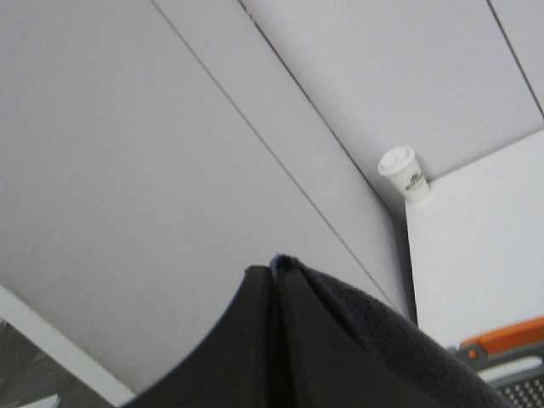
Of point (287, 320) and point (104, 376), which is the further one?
point (104, 376)

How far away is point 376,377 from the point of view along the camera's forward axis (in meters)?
0.07

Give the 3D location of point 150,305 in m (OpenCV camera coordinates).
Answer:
(-0.107, 0.107, 0.377)

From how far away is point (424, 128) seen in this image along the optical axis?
0.98 meters

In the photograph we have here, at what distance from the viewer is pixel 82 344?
33.3cm

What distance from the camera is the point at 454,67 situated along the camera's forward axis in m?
0.89

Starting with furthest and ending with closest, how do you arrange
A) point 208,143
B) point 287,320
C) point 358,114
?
1. point 358,114
2. point 208,143
3. point 287,320

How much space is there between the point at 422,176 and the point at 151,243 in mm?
780

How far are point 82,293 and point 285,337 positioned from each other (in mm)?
296

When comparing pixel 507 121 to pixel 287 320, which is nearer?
pixel 287 320

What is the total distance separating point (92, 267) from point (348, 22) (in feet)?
2.39

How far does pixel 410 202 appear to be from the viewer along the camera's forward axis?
1032 millimetres

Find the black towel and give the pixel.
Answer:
(374, 326)

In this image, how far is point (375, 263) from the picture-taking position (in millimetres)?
815

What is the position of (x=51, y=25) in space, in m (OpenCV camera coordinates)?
(-0.221, -0.162, 0.427)

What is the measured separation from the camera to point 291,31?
90.5cm

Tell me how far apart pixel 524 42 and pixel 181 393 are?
38.49 inches

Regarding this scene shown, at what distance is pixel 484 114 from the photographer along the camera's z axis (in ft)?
3.07
